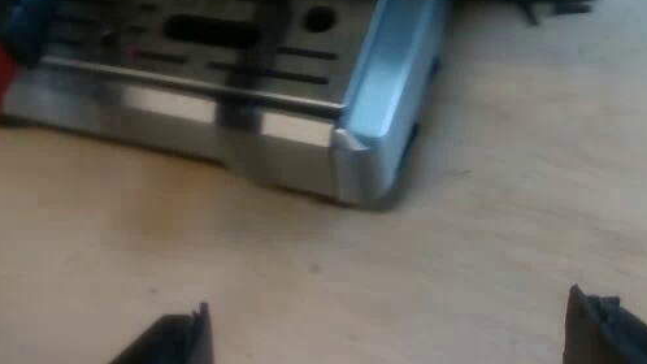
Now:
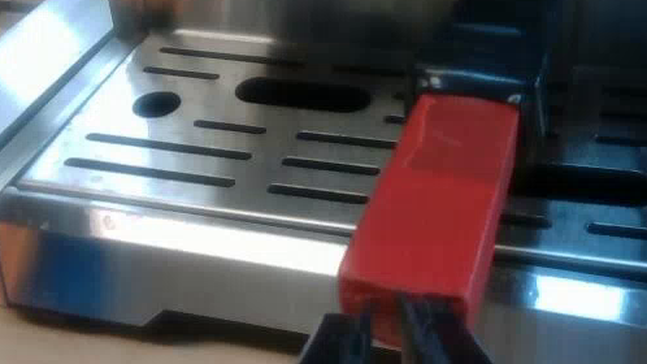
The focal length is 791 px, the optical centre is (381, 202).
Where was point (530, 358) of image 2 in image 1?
[183, 140]
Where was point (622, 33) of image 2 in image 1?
out of view
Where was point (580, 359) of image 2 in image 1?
[203, 142]
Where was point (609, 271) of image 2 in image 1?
[207, 92]
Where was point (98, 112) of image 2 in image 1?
out of view
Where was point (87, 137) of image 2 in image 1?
out of view
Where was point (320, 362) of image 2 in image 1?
on the gripper
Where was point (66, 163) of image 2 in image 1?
out of view
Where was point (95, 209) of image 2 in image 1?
out of view
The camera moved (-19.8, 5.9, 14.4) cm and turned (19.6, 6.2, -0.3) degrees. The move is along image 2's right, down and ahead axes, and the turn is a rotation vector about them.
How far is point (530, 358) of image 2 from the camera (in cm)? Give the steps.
In image 1: (183, 140)
Lens distortion: small
With the camera's turn undone = (183, 140) rotated by (-19.6, -6.2, 0.3) degrees = (80, 417)
Disparity in x = 80 − 530 = -450 px
Pixels from centre = 80 − 381 = -301 px
Depth = (focal length × move right − pixels from centre × move ahead) / disparity = (791 × (-19.8) − (-301) × 14.4) / (-450) = (-15661.8 − (-4334.4)) / (-450) = -11327.4 / (-450) = 25.2 cm
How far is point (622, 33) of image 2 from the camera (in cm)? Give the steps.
In image 1: out of view, so can't triangulate
Estimated depth ≈ 31.2 cm
